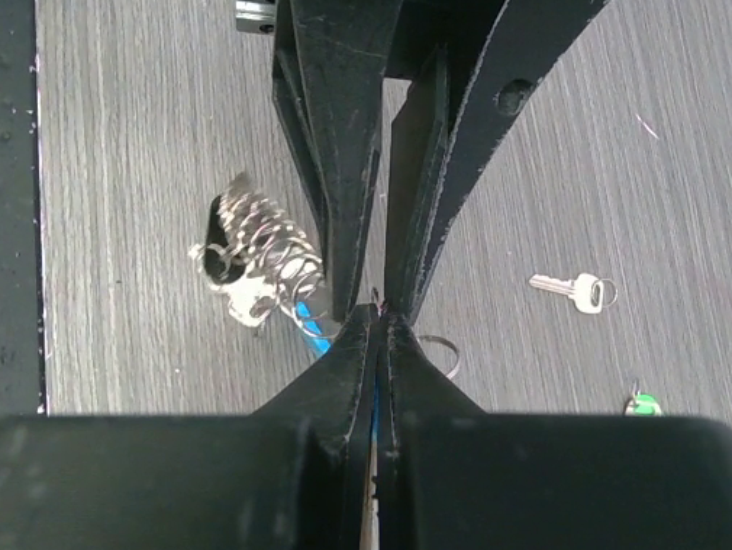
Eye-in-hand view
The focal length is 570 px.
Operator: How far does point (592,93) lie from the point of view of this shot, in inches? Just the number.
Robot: 14.6
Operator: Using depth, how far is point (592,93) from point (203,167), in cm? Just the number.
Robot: 25.6
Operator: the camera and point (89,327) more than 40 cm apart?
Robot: No.
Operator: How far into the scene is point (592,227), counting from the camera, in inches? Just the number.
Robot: 14.0
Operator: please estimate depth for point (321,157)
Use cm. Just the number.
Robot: 12.9
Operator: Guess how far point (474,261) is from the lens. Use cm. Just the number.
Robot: 33.1
